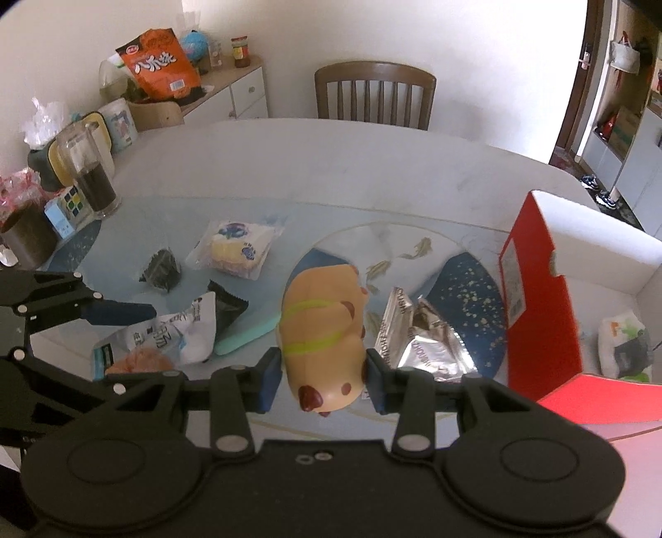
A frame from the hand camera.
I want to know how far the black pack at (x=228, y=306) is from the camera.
11.3 inches
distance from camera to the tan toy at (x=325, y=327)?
5.1 inches
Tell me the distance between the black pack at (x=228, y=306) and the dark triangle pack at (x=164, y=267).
4.3 inches
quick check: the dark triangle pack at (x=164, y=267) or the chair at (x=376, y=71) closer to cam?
the dark triangle pack
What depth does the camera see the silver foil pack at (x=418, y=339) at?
9.4 inches
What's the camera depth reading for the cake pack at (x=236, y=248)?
12.4 inches
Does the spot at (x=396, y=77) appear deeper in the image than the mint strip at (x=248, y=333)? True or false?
true
